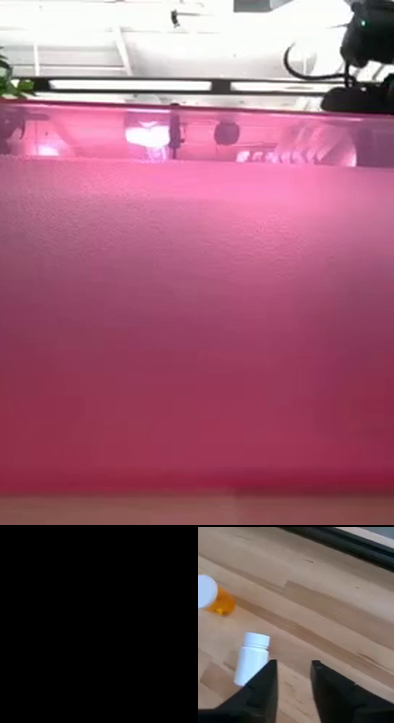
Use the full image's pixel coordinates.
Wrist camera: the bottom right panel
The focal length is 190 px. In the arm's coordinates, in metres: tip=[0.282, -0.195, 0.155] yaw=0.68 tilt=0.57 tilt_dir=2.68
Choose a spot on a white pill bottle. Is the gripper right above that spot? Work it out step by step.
White pill bottle: at (252, 658)
Going straight down, the gripper lands at: (317, 664)
Gap right in the picture ≈ -0.081 m
Gap up in the picture ≈ 0.009 m
Picture right, in the arm's axes = (cos(yaw), sin(yaw)) = (cos(0.68), sin(0.68)) = (0.778, 0.629)
Picture up, in the arm's axes = (-sin(yaw), cos(yaw)) = (-0.629, 0.778)
Move = gap right × picture right + gap up × picture up = -0.081 × (0.778, 0.629) + 0.009 × (-0.629, 0.778) = (-0.069, -0.044) m
Target = tip + move = (0.282, -0.195) + (-0.069, -0.044) = (0.213, -0.239) m
Distance to move = √((-0.069)² + (-0.044)²) = 0.082 m
Lined up (within 0.02 m)? 0.082 ≥ 0.02, so no
